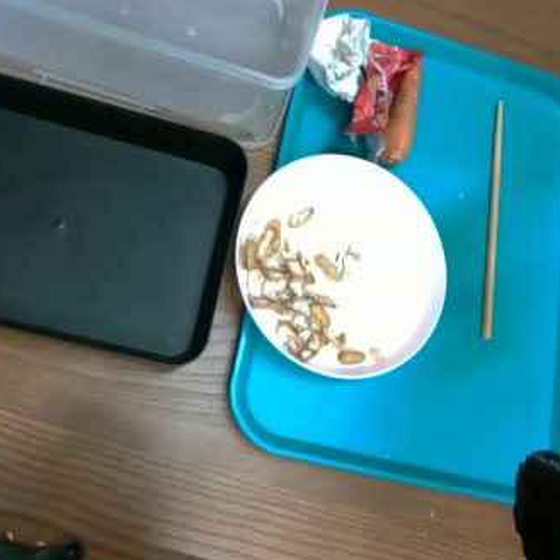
the black tray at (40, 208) offset from the jaw tips along pointing direction (millimetres) = 349
gripper tip distance to the white bowl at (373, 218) (millimetres) = 404
the black tray L/R of the gripper = left
